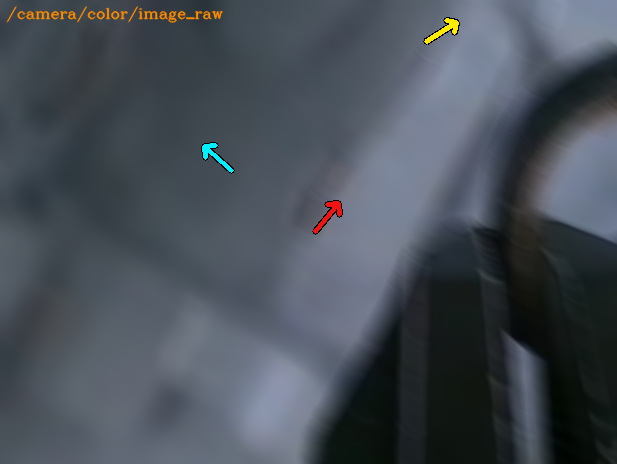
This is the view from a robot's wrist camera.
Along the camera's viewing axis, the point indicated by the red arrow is 0.160 metres out.
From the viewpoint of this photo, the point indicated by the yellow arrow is 0.152 metres away.
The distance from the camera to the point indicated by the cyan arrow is 0.158 metres.
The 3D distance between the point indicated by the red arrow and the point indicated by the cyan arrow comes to 0.027 metres.
